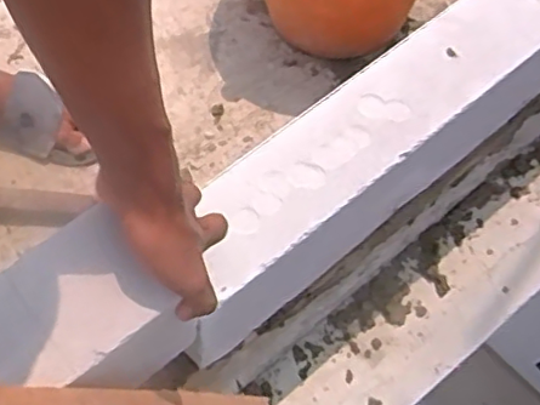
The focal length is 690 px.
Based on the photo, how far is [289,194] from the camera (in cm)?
69.3

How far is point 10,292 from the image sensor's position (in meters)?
0.492

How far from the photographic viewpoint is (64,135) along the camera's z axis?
93.9 cm

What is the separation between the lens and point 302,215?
0.685 metres

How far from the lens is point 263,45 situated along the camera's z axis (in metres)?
1.070

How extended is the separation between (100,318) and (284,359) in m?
0.752

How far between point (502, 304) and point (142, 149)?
3.534ft

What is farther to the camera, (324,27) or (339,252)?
(324,27)

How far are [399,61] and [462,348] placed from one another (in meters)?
0.696

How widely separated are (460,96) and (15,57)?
0.671m

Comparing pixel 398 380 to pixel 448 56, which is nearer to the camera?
pixel 448 56

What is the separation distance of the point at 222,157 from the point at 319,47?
0.745ft

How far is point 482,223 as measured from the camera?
1.381 m

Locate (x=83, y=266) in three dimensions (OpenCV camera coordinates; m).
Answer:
(-0.141, 0.048, 0.511)

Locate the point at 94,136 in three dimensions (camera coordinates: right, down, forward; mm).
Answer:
(-111, -41, 421)

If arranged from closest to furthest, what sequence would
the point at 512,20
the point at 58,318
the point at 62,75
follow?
the point at 62,75 < the point at 58,318 < the point at 512,20

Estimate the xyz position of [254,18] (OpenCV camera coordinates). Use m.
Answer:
(-0.028, -0.292, 1.091)

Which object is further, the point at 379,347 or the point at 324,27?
the point at 379,347

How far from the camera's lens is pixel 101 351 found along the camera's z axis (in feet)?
1.605

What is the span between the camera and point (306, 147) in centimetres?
72.7

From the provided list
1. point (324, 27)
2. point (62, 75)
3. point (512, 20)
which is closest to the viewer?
point (62, 75)

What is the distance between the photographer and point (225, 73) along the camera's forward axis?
1.040 metres

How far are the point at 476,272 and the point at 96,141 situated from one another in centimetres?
105.2
